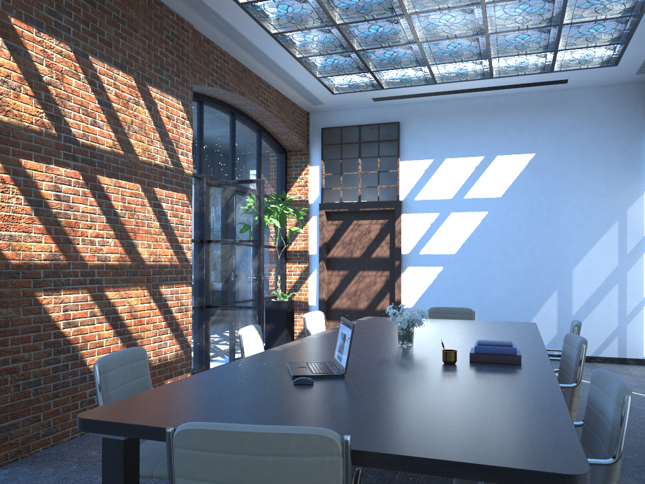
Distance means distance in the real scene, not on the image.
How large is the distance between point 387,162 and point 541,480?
7.81m

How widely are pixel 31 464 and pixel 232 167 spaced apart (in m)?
4.94

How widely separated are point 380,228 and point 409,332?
17.4 ft

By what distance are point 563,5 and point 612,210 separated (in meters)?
3.49

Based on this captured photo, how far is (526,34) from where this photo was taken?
632cm

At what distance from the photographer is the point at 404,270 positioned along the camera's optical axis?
29.5 feet

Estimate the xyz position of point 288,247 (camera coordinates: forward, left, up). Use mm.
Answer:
(9586, 590, 291)

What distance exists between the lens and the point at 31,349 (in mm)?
4053

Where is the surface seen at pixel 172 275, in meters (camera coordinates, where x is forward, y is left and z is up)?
(5.72, 1.54, -0.11)

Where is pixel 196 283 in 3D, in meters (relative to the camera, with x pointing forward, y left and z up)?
(7.05, 1.59, -0.24)

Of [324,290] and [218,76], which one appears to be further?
[324,290]

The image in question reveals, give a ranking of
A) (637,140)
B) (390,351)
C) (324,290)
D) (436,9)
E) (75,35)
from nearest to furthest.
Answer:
(390,351) < (75,35) < (436,9) < (637,140) < (324,290)

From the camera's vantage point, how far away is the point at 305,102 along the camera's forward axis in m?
8.93

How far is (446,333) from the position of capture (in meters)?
4.78

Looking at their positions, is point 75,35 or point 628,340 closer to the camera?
point 75,35

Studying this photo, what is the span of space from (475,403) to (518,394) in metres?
0.29

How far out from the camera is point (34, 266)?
13.4 feet

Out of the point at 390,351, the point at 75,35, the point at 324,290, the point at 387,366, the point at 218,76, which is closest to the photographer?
the point at 387,366

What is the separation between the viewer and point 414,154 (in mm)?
8946

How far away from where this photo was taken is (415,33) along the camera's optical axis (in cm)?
630

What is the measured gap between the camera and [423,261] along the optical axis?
350 inches

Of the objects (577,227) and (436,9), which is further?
(577,227)

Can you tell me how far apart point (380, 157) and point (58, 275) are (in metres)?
5.91
